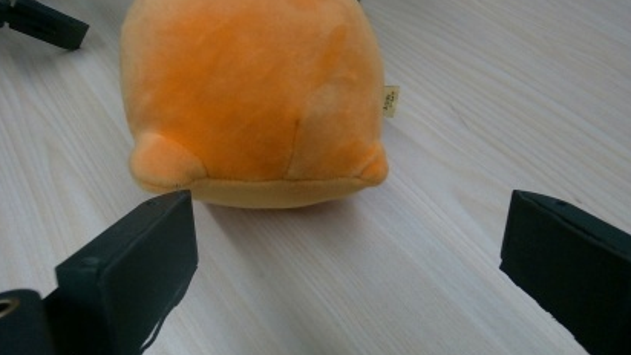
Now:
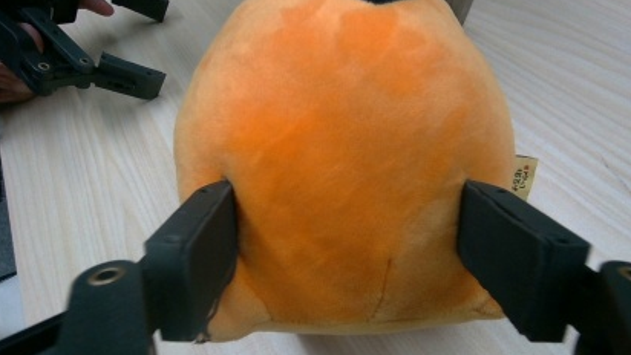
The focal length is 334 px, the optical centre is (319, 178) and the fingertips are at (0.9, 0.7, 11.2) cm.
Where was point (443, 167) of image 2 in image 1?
[332, 62]
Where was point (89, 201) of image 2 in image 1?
[4, 138]
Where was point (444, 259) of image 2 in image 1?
[336, 130]
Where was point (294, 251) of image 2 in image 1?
[228, 114]
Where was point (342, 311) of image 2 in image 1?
[263, 166]
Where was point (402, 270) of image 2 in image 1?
[306, 130]
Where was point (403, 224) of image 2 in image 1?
[306, 95]
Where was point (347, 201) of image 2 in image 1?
[266, 75]
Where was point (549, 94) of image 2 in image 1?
[417, 60]
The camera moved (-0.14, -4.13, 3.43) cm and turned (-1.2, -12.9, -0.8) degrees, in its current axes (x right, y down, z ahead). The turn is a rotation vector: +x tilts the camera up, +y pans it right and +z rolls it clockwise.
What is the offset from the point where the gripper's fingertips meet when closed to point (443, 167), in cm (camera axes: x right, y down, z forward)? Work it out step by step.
Same point in image 1: (332, 62)
Lens distortion: small
Corrected for the turn = (332, 62) rotated by (1.2, 12.9, 0.8) degrees = (411, 50)
Shift in y = 50 − 167 = -117 px
Pixels from centre = 50 − 178 = -128 px
Depth = (focal length × move down − pixels from centre × move ahead) ÷ shift = (334 × (-4.13) − (-128) × 3.43) ÷ (-117) = (-1379.42 − (-439.04)) ÷ (-117) = -940.38 ÷ (-117) = 8.0 cm
Right of the camera = (x − centre x) × depth ÷ focal length = (443 − 319) × 8.0 ÷ 334 = 3.0 cm
Down from the camera = (y − centre y) × depth ÷ focal length = (167 − 178) × 8.0 ÷ 334 = -0.3 cm
Offset = (right, down, depth) − fingertips = (3.0, -0.3, 8.0) − (0.9, 0.7, 11.2) = (2.1, -1.0, -3.2) cm
Between the fingers? no
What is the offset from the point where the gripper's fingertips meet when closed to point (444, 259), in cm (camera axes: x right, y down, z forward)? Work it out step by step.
Same point in image 1: (336, 130)
Lens distortion: small
Corrected for the turn = (336, 130) rotated by (1.2, 12.9, 0.8) degrees = (415, 122)
Shift in y = 122 − 259 = -137 px
Pixels from centre = 122 − 178 = -56 px
Depth = (focal length × move down − pixels from centre × move ahead) ÷ shift = (334 × (-4.13) − (-56) × 3.43) ÷ (-137) = (-1379.42 − (-192.08)) ÷ (-137) = -1187.34 ÷ (-137) = 8.7 cm
Right of the camera = (x − centre x) × depth ÷ focal length = (444 − 319) × 8.7 ÷ 334 = 3.3 cm
Down from the camera = (y − centre y) × depth ÷ focal length = (259 − 178) × 8.7 ÷ 334 = 2.1 cm
Offset = (right, down, depth) − fingertips = (3.3, 2.1, 8.7) − (0.9, 0.7, 11.2) = (2.4, 1.4, -2.5) cm
Between the fingers? maybe
